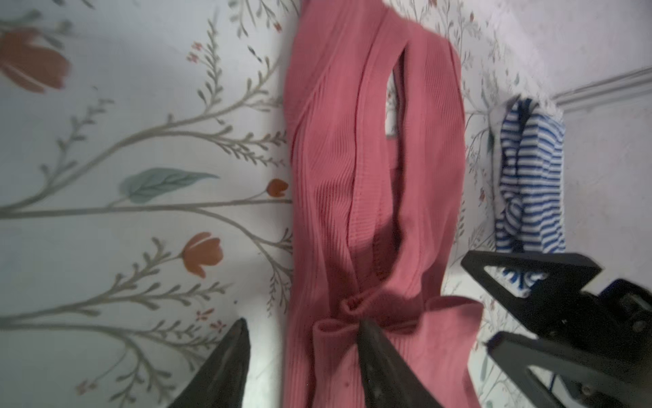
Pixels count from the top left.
camera range to the spot at pixel (321,261): 10 cm
nearer item, the spot at pixel (441,50) vs the spot at pixel (91,375): the spot at pixel (91,375)
est. distance the spot at pixel (321,261) to the spot at pixel (441,50): 17 cm
est. distance the spot at pixel (517,41) to the spot at pixel (315,337): 41 cm
the spot at pixel (93,270) z-depth: 7 cm
more remote of the spot at pixel (315,337) and the spot at pixel (517,41): the spot at pixel (517,41)
